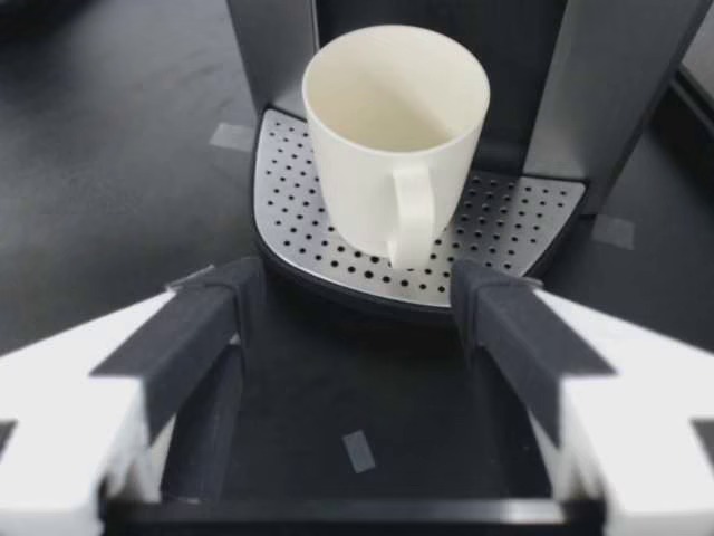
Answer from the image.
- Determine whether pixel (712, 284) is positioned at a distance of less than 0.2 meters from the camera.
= no
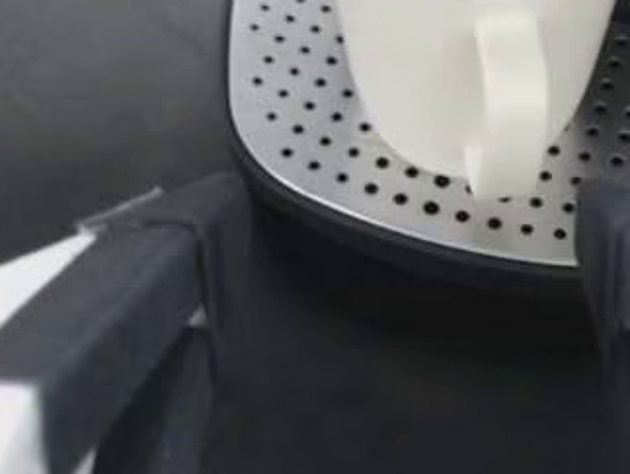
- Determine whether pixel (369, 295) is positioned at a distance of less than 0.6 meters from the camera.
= yes
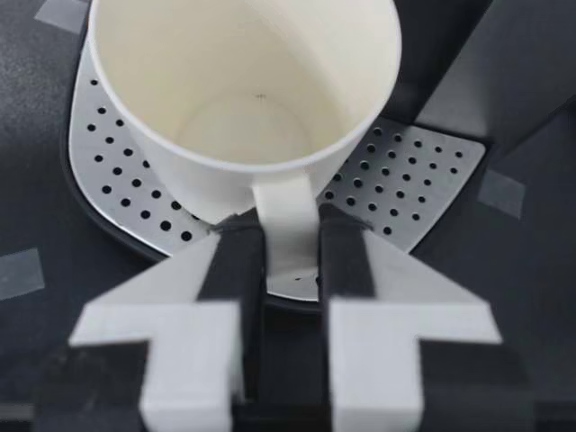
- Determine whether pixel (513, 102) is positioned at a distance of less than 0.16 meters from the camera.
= no
